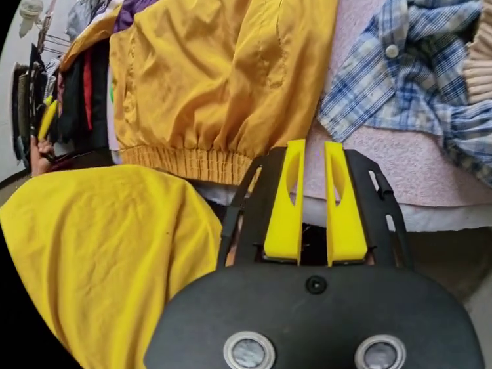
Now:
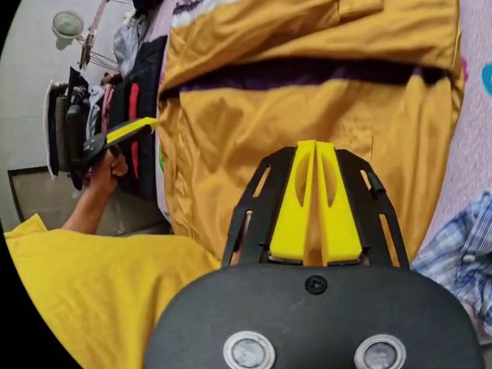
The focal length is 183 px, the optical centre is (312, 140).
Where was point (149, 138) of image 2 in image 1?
[102, 83]
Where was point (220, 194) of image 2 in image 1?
[162, 77]
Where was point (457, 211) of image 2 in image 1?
[371, 22]
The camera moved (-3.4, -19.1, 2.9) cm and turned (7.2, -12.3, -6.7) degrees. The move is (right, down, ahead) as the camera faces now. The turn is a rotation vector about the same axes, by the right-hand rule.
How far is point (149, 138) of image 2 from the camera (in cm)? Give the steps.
In image 1: (102, 83)
Lens distortion: too large to triangulate
Depth ≈ 45.1 cm
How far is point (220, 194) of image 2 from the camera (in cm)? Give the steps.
In image 1: (162, 77)
Lens distortion: too large to triangulate
Depth ≈ 28.0 cm
